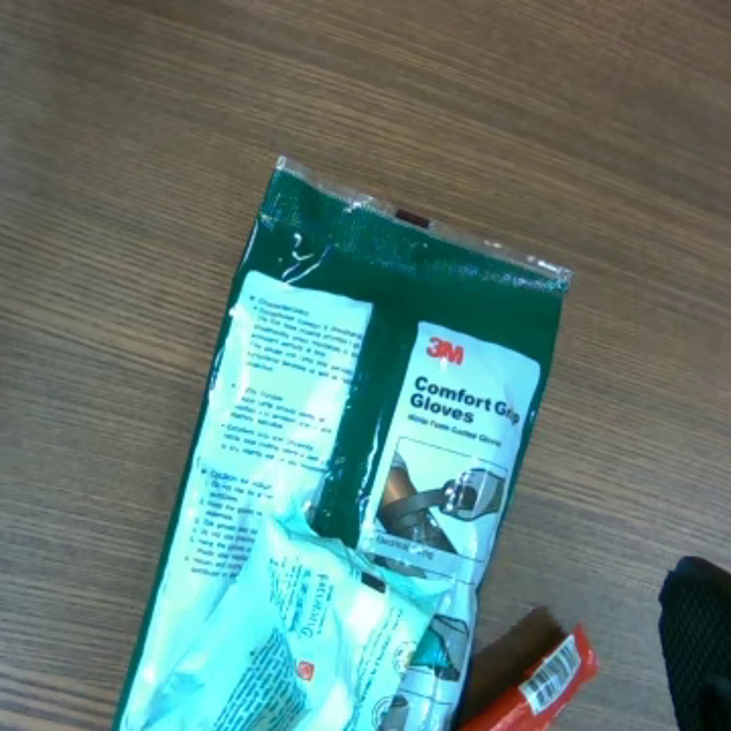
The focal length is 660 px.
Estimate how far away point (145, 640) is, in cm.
23.5
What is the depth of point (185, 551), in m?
0.238
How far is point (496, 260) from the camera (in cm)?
27.7
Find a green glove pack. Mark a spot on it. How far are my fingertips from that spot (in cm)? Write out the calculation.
Where the fingertips would meet: pixel (315, 599), depth ≈ 9.5 cm
Green glove pack: pixel (378, 439), depth ≈ 25.5 cm
Ahead = object depth − fingertip depth = 25.5 − 9.5 = 16.0 cm
Right of the fingertips ≈ 2.3 cm
Down from the fingertips ≈ -0.6 cm
Straight-line distance = √(ahead² + right² + down²) = √(16.0² + 2.3² + (-0.6)²) = 16.2 cm
